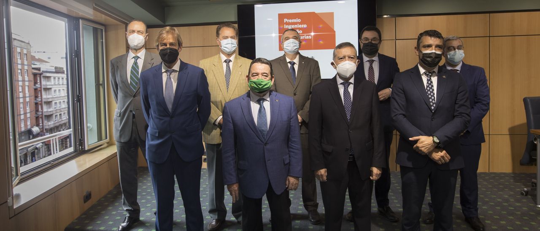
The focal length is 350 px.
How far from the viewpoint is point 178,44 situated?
259 centimetres

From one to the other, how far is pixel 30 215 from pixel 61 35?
2.31 meters

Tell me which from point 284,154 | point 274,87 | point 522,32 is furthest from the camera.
point 522,32

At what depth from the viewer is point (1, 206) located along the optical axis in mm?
2477

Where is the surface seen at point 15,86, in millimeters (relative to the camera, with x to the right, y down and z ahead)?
(-2457, -279, 3404)

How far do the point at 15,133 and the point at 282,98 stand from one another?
94.8 inches

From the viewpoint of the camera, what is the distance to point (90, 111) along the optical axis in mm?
4852

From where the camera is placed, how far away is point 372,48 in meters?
3.09

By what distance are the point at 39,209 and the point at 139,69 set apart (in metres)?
1.42

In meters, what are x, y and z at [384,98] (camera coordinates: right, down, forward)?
(0.98, -0.15, 3.02)

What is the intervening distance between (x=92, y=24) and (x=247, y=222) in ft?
12.1

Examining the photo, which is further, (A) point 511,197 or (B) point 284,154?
(A) point 511,197

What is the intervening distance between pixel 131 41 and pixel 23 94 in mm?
1482

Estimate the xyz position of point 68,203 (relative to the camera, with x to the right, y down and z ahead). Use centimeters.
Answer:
(-191, 84, 336)

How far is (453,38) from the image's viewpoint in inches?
122

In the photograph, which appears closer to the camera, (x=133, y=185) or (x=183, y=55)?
(x=133, y=185)

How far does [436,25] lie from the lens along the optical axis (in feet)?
16.6

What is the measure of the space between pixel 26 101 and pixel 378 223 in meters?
3.68

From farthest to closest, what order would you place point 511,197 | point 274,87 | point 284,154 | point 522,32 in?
point 522,32
point 511,197
point 274,87
point 284,154

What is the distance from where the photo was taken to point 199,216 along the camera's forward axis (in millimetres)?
2654

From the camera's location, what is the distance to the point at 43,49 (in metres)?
3.90

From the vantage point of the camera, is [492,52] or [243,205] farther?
[492,52]

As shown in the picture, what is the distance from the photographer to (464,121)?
7.93ft
